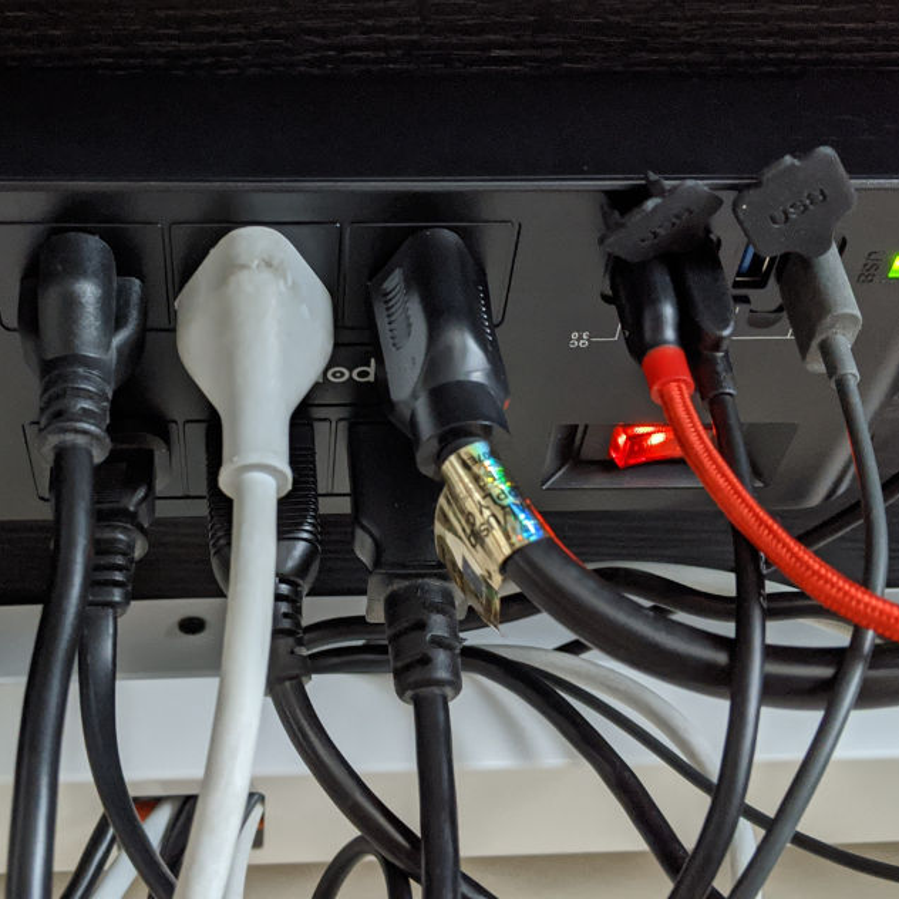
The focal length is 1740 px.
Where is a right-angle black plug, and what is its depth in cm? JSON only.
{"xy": [440, 347], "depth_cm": 33.1}
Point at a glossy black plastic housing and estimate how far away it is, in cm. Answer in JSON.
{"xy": [168, 192], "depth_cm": 33.1}
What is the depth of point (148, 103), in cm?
34.5
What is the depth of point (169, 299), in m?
0.349
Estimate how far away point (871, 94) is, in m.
0.355
